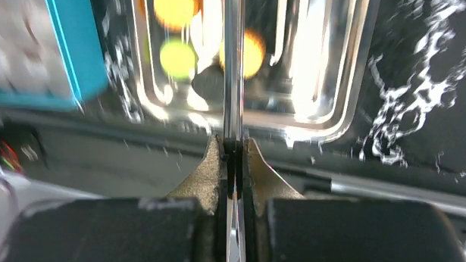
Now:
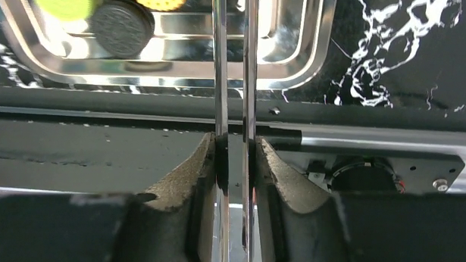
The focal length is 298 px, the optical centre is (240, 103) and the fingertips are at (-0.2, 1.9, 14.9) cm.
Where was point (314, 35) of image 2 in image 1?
[345, 103]
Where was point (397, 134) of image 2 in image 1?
[413, 191]
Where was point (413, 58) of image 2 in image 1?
[421, 128]
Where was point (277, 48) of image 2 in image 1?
[318, 110]
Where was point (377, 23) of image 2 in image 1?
[392, 100]
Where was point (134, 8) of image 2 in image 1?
[223, 74]
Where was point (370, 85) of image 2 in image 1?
[388, 146]
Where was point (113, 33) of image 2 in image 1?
[205, 88]
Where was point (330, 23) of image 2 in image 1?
[357, 96]
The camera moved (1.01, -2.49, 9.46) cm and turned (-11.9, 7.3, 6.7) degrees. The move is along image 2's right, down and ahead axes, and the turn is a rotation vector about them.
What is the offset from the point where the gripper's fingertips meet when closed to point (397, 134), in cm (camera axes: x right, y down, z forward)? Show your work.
Same point in image 1: (413, 191)
Lens distortion: small
With the camera's turn undone = (413, 191) rotated by (11.9, -7.3, -6.7) degrees = (366, 107)
Disparity in x = 366 − 397 = -31 px
Pixels from centre = 366 − 240 = 126 px
Depth = (focal length × move right − pixels from centre × move ahead) ÷ disparity = (298 × 1.01 − 126 × 9.46) ÷ (-31) = (300.98 − 1191.96) ÷ (-31) = -890.98 ÷ (-31) = 28.7 cm
Right of the camera ≈ 15.3 cm
Down from the camera ≈ 3.0 cm
Offset = (right, down, depth) − fingertips = (15.3, 3.0, 28.7) − (-0.2, 1.9, 14.9) = (15.5, 1.1, 13.8) cm
Would closing now pinch that exact spot? no
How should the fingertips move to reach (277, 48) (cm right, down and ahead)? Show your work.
Same point in image 1: (318, 110)
Lens distortion: small
With the camera's turn undone = (318, 110) rotated by (11.9, -7.3, -6.7) degrees = (276, 41)
Disparity in y = 41 − 48 = -7 px, too small to triangulate
Estimated depth ≈ 24.3 cm
Right of the camera = (x − centre x) × depth ÷ focal length = (277 − 240) × 24.3 ÷ 298 = 3.0 cm
Down from the camera = (y − centre y) × depth ÷ focal length = (48 − 103) × 24.3 ÷ 298 = -4.5 cm
Offset = (right, down, depth) − fingertips = (3.0, -4.5, 24.3) − (-0.2, 1.9, 14.9) = (3.2, -6.4, 9.4) cm
Would closing now pinch that exact spot? no
